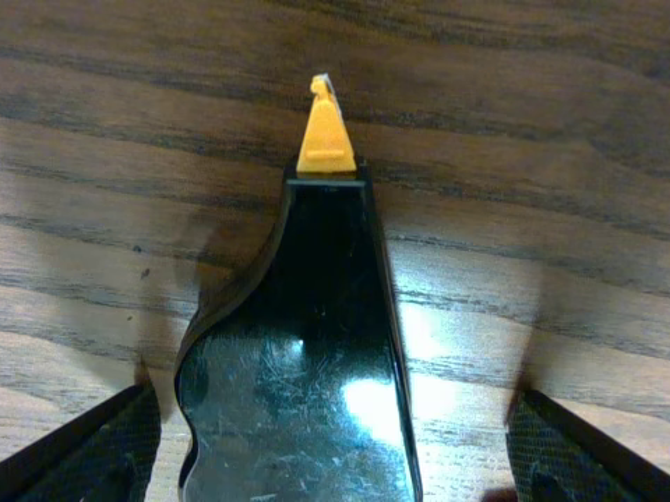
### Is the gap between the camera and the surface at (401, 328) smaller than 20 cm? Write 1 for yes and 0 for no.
1

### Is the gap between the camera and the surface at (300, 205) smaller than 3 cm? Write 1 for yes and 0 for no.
0

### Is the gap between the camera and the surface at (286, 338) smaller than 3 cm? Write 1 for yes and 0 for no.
0

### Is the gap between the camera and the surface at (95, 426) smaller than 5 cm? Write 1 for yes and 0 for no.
0

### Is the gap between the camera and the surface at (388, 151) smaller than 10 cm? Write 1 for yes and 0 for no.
1

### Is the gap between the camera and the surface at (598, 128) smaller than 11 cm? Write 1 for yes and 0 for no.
1

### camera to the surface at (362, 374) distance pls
7.0 cm.

